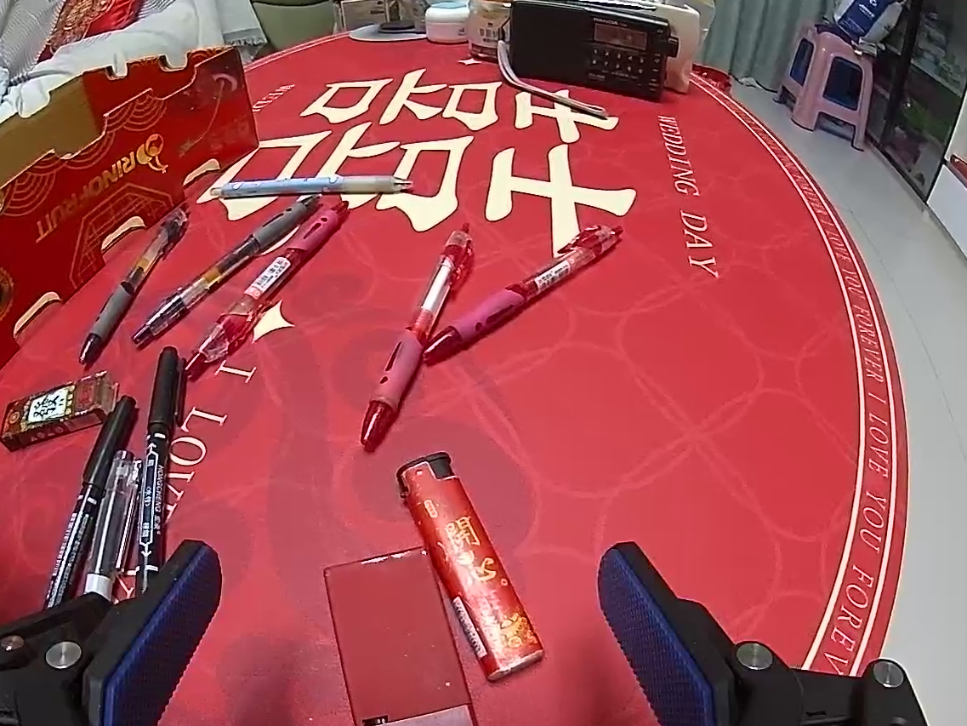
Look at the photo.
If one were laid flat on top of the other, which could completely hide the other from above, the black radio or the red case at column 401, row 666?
the black radio
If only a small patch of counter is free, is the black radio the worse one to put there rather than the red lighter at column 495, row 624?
yes
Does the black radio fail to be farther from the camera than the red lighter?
no
